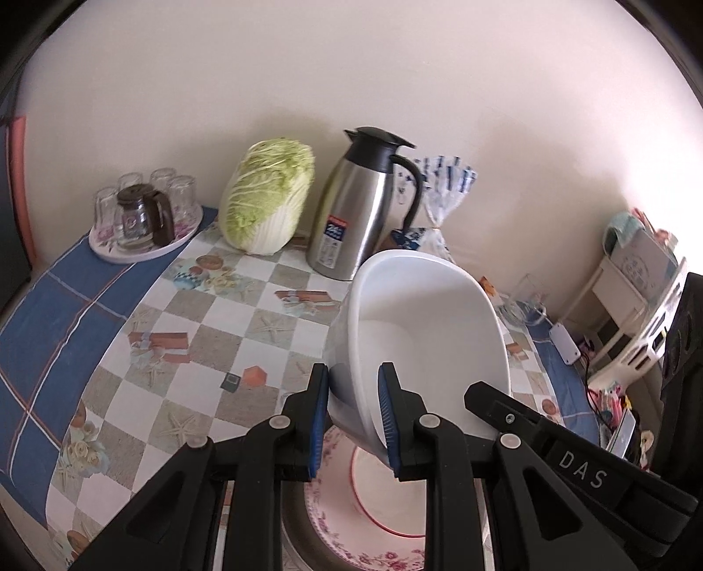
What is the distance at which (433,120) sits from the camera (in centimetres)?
43.1

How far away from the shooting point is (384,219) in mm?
471

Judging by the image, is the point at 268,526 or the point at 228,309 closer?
the point at 268,526

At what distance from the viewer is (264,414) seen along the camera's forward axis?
28.3 centimetres

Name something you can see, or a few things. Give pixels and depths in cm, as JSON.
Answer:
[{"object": "steel thermos jug", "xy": [356, 207], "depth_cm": 42.8}, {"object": "napa cabbage", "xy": [268, 198], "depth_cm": 38.7}]

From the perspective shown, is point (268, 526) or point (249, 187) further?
point (249, 187)

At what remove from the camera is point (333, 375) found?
10.7 cm

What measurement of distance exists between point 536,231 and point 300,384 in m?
0.661

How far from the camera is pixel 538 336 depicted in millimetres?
587

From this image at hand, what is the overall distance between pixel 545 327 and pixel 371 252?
56.0 centimetres

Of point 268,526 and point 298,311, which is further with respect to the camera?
point 298,311

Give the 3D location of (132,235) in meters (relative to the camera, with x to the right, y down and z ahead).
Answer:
(-0.398, -0.121, 0.362)

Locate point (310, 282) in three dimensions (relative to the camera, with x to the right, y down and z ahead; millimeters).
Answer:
(-71, -35, 481)

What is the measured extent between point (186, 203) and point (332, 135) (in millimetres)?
337

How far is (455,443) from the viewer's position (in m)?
0.067

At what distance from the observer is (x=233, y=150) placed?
1.577 feet

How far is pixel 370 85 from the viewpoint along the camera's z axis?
0.394 meters

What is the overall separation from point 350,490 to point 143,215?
1.720ft
